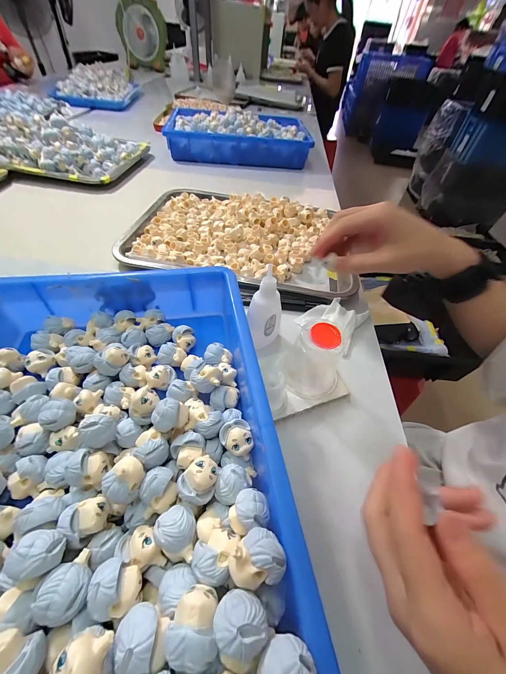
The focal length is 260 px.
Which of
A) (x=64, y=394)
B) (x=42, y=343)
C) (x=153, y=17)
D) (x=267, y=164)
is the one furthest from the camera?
(x=153, y=17)

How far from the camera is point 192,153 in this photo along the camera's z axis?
65.6 cm

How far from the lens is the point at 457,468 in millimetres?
299

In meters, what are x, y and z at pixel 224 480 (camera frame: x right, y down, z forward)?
(-0.019, 0.095, 0.164)

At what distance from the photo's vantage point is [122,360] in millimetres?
231

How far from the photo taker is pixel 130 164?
0.582 metres

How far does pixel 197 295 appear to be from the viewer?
29.7 cm

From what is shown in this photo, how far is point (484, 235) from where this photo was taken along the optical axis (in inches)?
82.55

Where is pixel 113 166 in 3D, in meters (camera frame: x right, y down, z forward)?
(-0.297, -0.359, 0.559)

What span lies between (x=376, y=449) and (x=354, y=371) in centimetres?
8.6

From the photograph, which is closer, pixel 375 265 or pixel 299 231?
pixel 375 265

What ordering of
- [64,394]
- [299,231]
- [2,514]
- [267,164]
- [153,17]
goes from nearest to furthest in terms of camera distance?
[2,514]
[64,394]
[299,231]
[267,164]
[153,17]

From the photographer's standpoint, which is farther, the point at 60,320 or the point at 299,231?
the point at 299,231

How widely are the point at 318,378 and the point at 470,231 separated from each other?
2.628 metres

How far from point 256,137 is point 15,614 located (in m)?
0.817

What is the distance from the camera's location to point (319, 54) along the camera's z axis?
169.3 centimetres

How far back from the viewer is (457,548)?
4.77 inches

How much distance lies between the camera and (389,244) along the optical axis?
0.255 m

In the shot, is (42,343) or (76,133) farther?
(76,133)

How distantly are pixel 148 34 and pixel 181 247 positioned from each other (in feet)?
5.265

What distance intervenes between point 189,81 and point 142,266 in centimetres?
146.9

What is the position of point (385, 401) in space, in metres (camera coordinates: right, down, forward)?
(0.139, 0.068, 0.269)

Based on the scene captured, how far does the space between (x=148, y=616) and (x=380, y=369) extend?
27.9 centimetres
